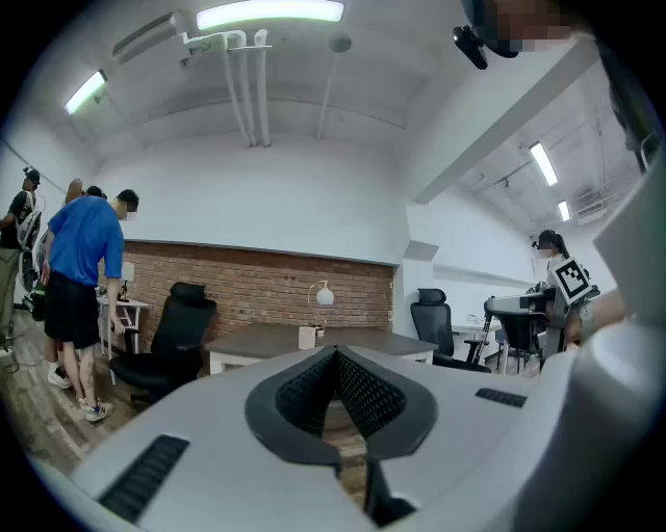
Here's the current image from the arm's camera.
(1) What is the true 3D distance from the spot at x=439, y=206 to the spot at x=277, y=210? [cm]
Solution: about 232 centimeters
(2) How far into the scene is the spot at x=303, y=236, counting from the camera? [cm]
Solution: about 147 centimeters
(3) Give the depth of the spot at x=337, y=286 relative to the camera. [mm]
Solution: about 1573 millimeters
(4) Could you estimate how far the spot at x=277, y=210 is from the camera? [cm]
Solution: about 147 centimeters
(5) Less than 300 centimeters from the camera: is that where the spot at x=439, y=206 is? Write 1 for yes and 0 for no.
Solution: 1
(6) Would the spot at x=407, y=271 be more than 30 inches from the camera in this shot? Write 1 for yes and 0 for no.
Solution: 1
